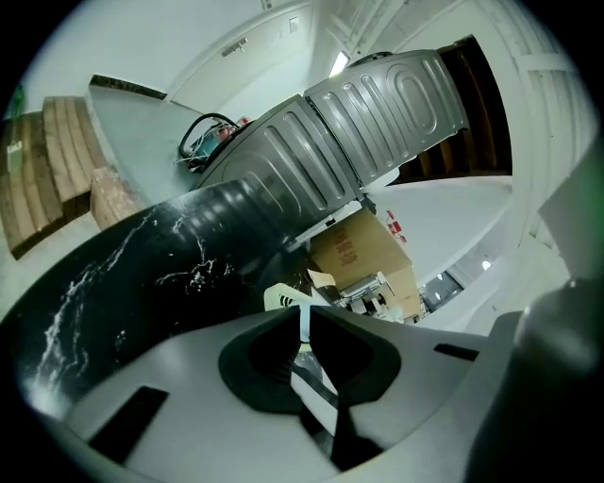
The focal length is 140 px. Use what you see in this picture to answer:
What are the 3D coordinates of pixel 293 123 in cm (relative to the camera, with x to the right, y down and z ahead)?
(-3.8, -46.1, 47.7)

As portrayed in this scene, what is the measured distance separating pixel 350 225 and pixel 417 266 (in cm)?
71.3

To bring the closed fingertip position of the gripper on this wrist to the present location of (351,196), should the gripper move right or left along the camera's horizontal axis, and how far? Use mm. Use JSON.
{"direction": "right", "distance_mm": 221}

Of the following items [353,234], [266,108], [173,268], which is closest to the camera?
[173,268]

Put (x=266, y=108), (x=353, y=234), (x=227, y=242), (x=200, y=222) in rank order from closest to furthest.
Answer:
(x=200, y=222), (x=227, y=242), (x=353, y=234), (x=266, y=108)

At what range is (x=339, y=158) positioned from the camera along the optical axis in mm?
552

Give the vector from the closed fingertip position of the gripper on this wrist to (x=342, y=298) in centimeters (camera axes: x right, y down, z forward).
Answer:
(13.8, 16.8, 38.6)

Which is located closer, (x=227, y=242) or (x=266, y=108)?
(x=227, y=242)

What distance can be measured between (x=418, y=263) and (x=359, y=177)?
942 millimetres

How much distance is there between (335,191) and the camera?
0.620m

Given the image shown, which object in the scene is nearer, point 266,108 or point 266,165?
point 266,165

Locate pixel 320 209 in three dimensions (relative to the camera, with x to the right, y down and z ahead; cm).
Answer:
(8.3, -13.6, 66.2)

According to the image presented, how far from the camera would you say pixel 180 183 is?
849mm

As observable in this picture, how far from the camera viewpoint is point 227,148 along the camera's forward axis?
0.511 m

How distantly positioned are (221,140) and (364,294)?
135.1cm

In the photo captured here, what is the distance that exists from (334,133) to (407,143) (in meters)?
0.358

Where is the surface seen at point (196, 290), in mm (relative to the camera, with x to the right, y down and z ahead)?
(-89, 43, 101)

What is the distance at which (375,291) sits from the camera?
53.7cm

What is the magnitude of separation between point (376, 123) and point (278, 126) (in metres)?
0.410

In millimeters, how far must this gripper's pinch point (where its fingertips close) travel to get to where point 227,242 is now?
127

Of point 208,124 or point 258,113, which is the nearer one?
point 208,124

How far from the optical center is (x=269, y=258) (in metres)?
0.240

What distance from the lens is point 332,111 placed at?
0.455m

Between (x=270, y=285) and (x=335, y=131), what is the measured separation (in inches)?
24.22

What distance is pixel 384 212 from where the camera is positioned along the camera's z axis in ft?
5.825

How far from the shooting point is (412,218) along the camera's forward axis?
1.372 meters

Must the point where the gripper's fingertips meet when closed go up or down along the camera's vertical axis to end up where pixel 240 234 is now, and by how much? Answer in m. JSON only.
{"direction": "up", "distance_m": 0.060}
